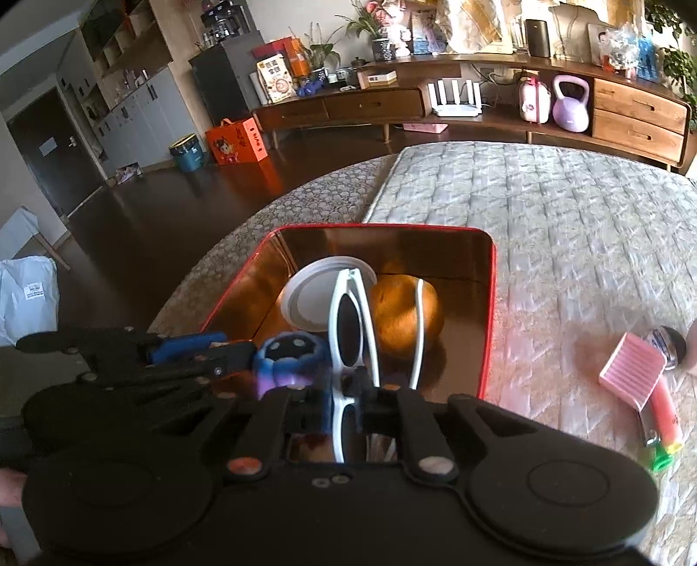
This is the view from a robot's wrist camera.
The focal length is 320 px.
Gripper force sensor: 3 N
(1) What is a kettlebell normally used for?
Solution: Strength exercise
(2) How far into the scene is the sunglasses at (349, 322), counting from the camera? (Unit: cm)
Solution: 13.8 cm
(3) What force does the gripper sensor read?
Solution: 3 N
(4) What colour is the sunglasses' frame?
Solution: White
(5) Tell me by how much the surface at (555, 199) is farther from the camera than the surface at (585, 419). (Unit: cm)
Solution: 14.8 cm
(6) I'd like the distance from the camera to the orange at (407, 316). (Unit: cm)
Solution: 18.7 cm
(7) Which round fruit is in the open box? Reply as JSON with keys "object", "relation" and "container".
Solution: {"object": "orange", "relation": "in", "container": "open box"}
(8) I want the one farther from the camera, the surface at (274, 119) or the surface at (583, 144).
Solution: the surface at (274, 119)
